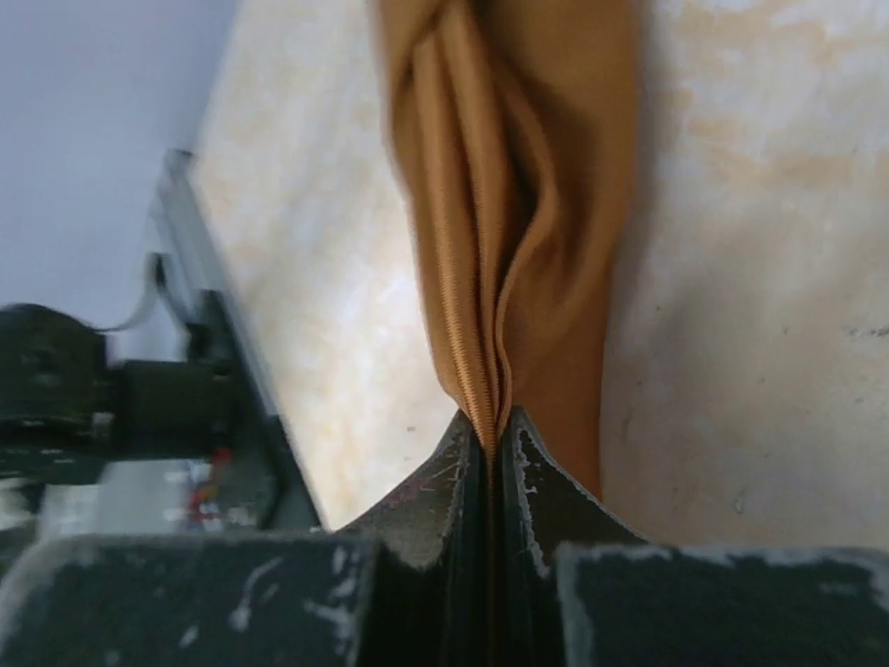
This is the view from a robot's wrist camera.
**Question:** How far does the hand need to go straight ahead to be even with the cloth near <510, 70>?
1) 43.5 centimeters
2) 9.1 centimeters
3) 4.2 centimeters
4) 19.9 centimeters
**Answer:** 2

